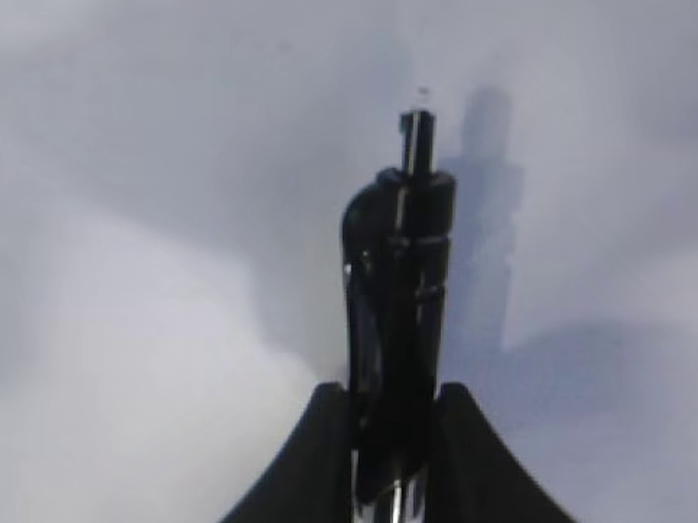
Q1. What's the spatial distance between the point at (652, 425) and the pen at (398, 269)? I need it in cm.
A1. Between the point at (652, 425) and the pen at (398, 269), the distance is 6.3 cm.

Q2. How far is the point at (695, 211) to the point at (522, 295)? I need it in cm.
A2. A string stretched from the point at (695, 211) to the point at (522, 295) would measure 3.1 cm.

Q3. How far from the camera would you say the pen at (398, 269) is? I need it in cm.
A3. From the lens, the pen at (398, 269) is about 9.8 cm away.

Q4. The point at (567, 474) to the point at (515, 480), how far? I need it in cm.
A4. Taking depth into account, the point at (567, 474) and the point at (515, 480) are 5.4 cm apart.

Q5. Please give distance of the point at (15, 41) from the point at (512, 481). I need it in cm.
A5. From the point at (15, 41) to the point at (512, 481) it is 9.8 cm.

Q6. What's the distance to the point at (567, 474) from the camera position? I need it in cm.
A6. From the lens, the point at (567, 474) is about 13.2 cm away.

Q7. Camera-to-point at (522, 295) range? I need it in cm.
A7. The range from the camera to the point at (522, 295) is 12.0 cm.

